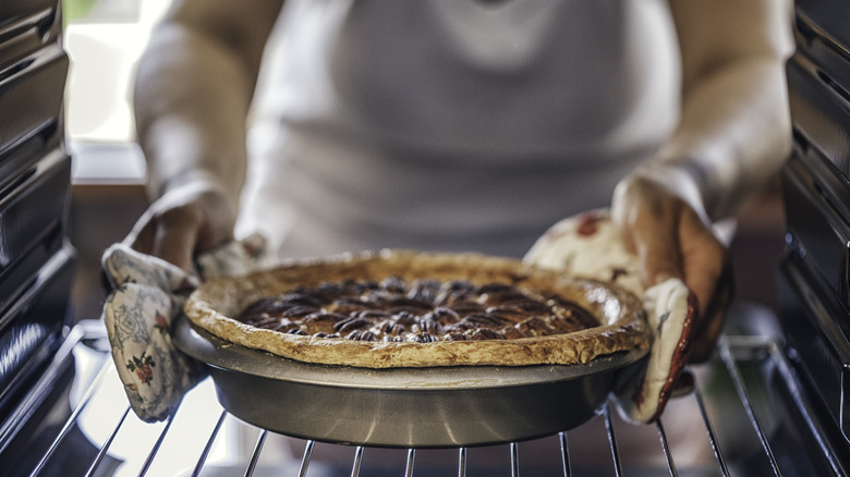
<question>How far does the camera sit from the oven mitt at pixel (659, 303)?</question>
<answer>28.0 in</answer>
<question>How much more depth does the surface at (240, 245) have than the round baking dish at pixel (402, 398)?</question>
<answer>8.4 in</answer>
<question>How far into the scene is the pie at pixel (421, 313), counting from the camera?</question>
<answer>29.3 in</answer>
